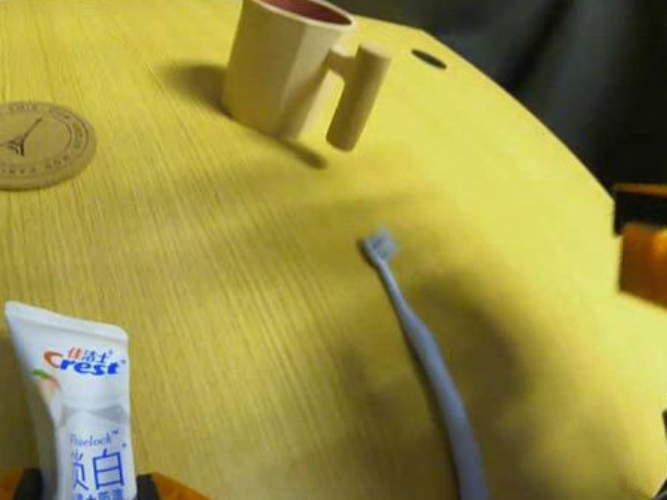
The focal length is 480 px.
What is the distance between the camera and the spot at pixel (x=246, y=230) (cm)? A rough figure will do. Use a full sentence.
The spot at pixel (x=246, y=230) is at a depth of 25 centimetres.
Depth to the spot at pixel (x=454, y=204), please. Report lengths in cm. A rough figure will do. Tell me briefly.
The depth of the spot at pixel (x=454, y=204) is 37 centimetres.
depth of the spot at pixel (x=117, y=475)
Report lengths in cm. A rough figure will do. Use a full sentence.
The estimated depth of the spot at pixel (x=117, y=475) from the camera is 11 centimetres.
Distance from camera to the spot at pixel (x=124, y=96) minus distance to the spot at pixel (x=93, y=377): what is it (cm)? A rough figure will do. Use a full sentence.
Along the optical axis, the spot at pixel (x=124, y=96) is offset behind the spot at pixel (x=93, y=377) by 17 centimetres.
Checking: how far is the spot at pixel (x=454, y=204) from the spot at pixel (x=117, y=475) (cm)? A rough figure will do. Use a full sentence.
Measured point to point, the spot at pixel (x=454, y=204) and the spot at pixel (x=117, y=475) are 32 centimetres apart.
